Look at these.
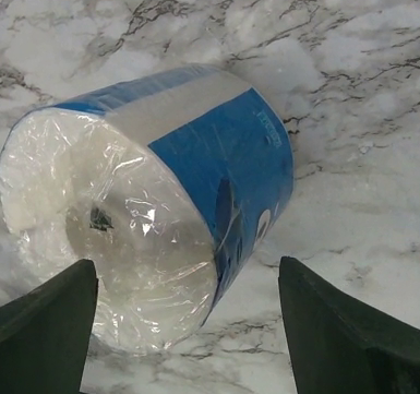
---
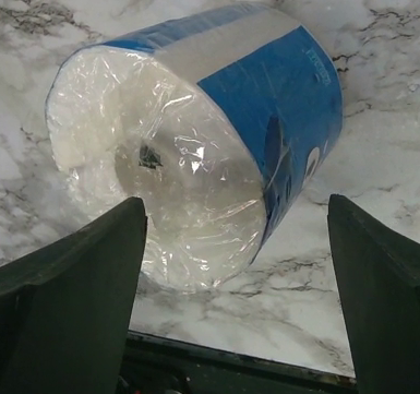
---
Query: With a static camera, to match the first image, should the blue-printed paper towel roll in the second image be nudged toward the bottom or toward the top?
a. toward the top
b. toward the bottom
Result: b
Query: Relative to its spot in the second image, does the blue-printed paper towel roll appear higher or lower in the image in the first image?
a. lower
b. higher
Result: a
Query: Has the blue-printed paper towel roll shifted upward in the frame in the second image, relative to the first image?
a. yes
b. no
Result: a
